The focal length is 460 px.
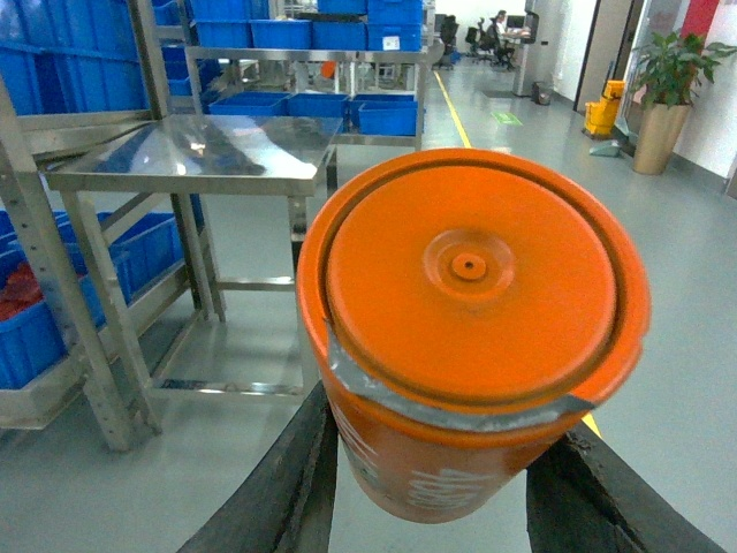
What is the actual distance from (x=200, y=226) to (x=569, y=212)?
65.70 inches

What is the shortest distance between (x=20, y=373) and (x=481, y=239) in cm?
121.4

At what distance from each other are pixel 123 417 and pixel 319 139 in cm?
89.3

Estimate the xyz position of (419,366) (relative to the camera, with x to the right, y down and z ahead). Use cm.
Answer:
(0.6, 1.1, 6.1)

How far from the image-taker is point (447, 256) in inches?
2.57

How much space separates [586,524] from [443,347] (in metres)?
0.04

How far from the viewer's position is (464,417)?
2.38 inches

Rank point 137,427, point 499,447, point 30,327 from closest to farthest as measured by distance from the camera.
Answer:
point 499,447 < point 30,327 < point 137,427

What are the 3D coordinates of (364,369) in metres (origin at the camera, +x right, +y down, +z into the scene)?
(-0.002, 0.011, 0.061)

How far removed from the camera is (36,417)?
3.263 feet

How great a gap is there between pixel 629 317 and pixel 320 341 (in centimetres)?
4.2

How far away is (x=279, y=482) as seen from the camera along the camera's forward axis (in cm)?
6.6

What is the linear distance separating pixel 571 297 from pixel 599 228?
0.46 inches

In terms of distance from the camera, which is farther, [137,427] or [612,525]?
[137,427]

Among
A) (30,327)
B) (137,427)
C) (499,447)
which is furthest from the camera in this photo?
(137,427)

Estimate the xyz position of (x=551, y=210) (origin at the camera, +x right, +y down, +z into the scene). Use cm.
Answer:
(2.5, -1.1, 6.7)

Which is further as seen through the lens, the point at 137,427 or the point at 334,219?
the point at 137,427

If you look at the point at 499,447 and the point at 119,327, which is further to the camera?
the point at 119,327

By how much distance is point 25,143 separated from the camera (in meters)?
0.86

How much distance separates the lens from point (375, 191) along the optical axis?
6.9 cm

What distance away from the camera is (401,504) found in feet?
0.29

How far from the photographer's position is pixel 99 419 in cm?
118.3

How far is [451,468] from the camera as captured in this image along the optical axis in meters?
0.07
